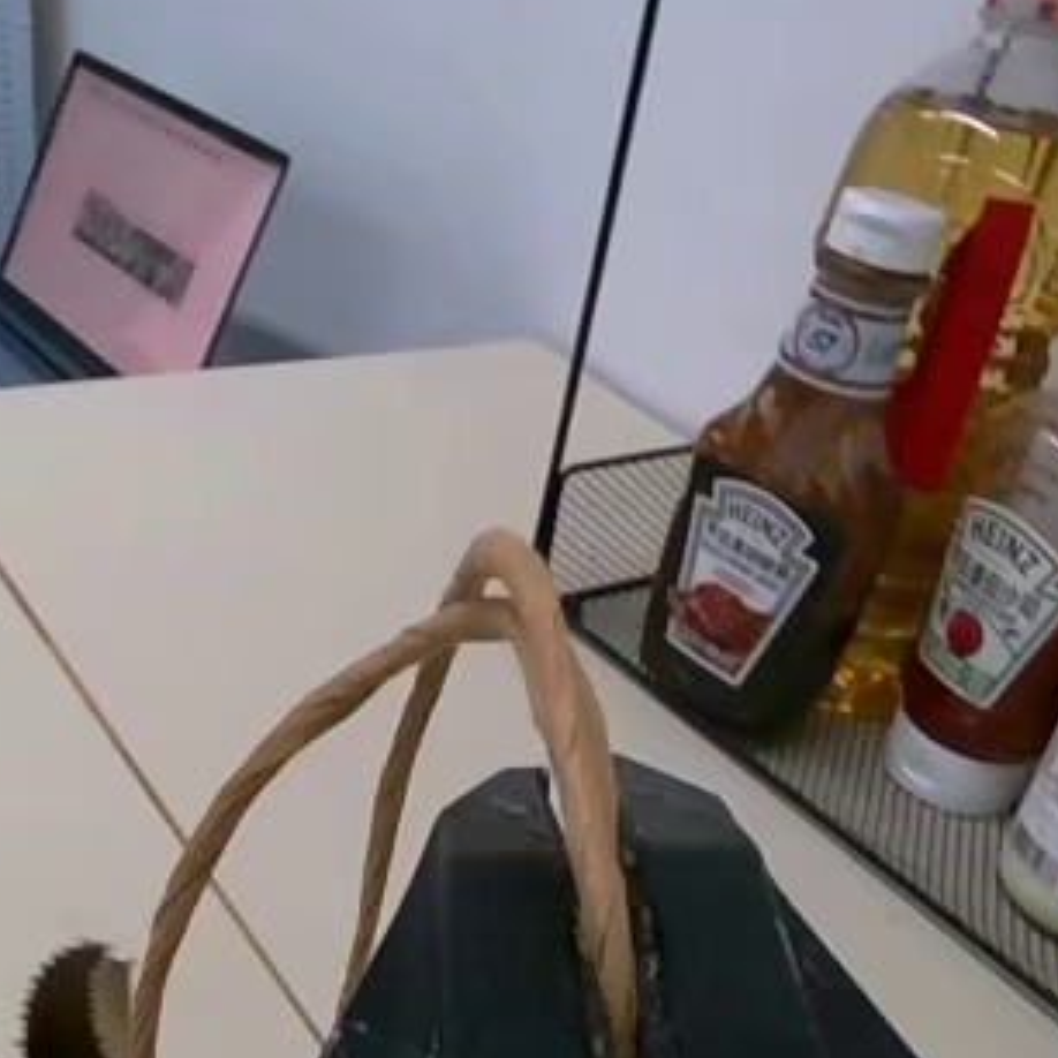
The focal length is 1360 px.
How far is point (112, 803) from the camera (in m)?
0.45
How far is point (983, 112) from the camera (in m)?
0.47
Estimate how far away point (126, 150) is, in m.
1.11
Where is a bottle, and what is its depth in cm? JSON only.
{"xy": [783, 520], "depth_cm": 49.3}
